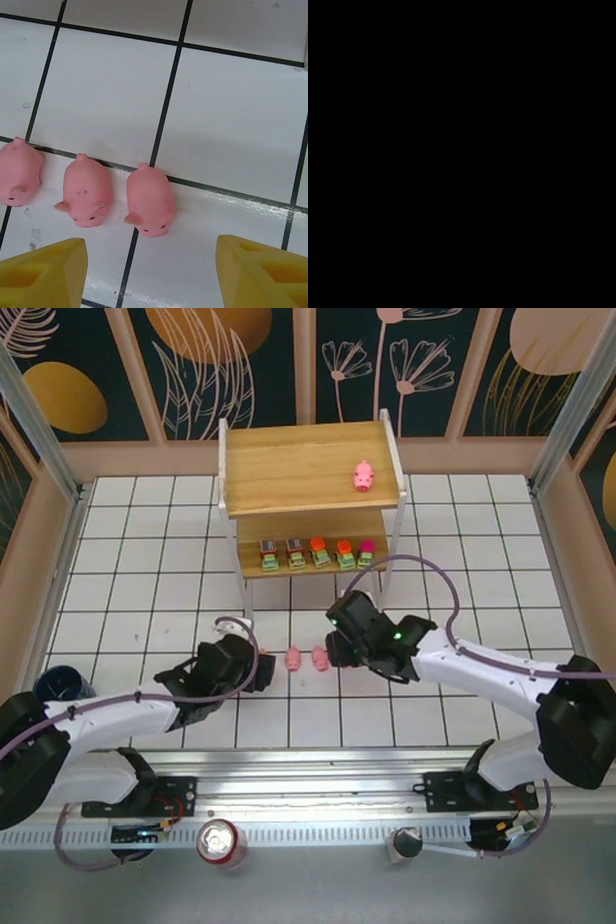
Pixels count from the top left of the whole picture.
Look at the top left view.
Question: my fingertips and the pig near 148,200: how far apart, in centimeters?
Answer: approx. 6.5 cm

